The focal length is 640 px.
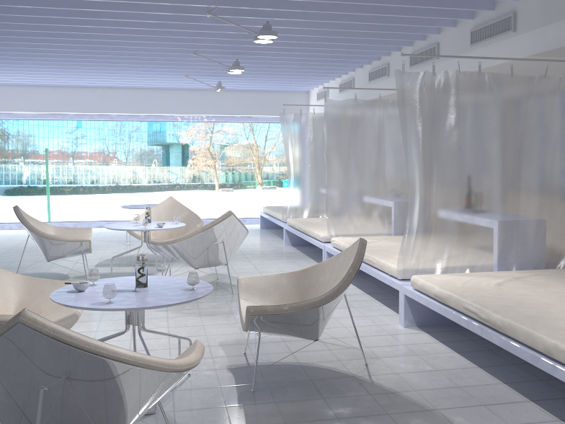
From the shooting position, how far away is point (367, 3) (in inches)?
198

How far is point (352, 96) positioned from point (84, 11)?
14.7ft

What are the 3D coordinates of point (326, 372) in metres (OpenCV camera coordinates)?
(0.25, 0.92, 3.69)

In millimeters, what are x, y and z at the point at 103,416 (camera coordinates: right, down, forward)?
(-617, 703, 2251)

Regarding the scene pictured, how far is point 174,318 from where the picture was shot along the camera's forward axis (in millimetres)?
4957

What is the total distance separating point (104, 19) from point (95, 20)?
0.36m

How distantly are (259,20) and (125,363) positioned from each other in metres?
4.41

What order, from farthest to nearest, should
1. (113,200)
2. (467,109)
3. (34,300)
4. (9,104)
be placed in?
(113,200)
(9,104)
(467,109)
(34,300)

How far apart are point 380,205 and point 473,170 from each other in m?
2.27

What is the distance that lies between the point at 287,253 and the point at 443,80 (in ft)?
13.5

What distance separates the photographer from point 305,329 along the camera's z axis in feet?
11.3

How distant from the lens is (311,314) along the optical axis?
11.0 ft

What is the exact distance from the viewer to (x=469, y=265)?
15.7 feet

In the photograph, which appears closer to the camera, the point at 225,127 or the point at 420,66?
the point at 420,66

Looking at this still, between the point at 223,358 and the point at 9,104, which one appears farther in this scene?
the point at 9,104

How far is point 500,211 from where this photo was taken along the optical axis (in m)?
4.73

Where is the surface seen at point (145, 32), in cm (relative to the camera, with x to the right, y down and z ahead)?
(-137, -180, 638)

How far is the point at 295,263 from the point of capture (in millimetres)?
7482

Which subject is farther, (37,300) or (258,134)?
(258,134)

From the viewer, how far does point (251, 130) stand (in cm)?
1338

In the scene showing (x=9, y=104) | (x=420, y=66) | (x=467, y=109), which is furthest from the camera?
(x=9, y=104)

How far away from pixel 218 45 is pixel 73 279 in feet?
9.79

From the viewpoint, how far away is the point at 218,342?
4299mm
